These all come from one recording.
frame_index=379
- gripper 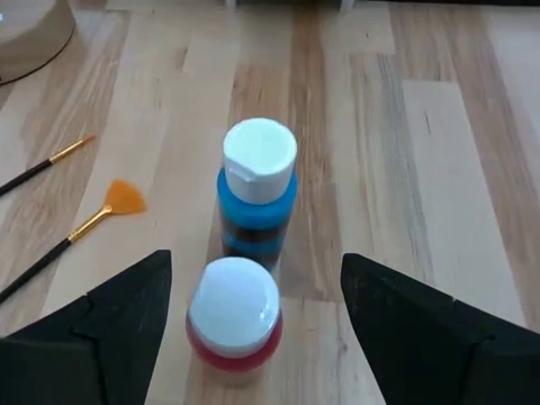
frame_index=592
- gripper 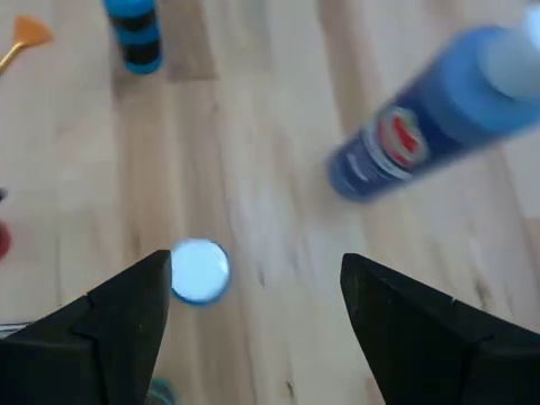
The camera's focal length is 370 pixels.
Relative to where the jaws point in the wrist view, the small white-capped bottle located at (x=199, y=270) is 0.027 m down.
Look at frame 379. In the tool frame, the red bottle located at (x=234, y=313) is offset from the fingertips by 0.008 m left, 0.010 m down and 0.009 m back.
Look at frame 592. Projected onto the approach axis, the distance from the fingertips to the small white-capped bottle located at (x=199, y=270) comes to 0.043 m.
